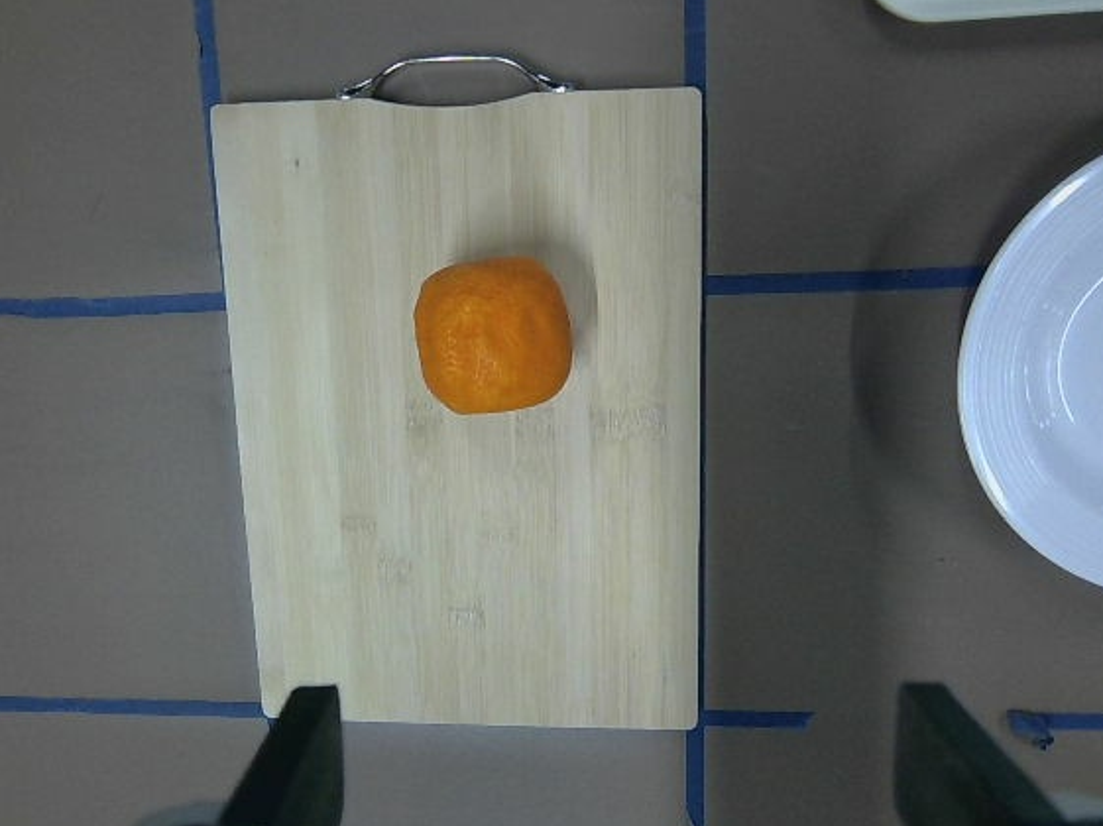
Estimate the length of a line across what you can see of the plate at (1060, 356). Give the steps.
Actual size: about 18.1 cm
Edge pixels: (1060, 185), (1060, 565)
Size in the image = 565 - 185 = 380 px
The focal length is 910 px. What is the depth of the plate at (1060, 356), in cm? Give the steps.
Depth = focal length * actual size / size in the image = 910 * 18.1 / 380 = 43.3 cm
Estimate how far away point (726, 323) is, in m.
0.460
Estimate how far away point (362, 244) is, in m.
0.457
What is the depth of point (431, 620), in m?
0.493
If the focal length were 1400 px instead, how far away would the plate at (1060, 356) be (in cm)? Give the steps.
Depth = focal length * actual size / size in the image = 1400 * 18.1 / 380 = 66.7 cm
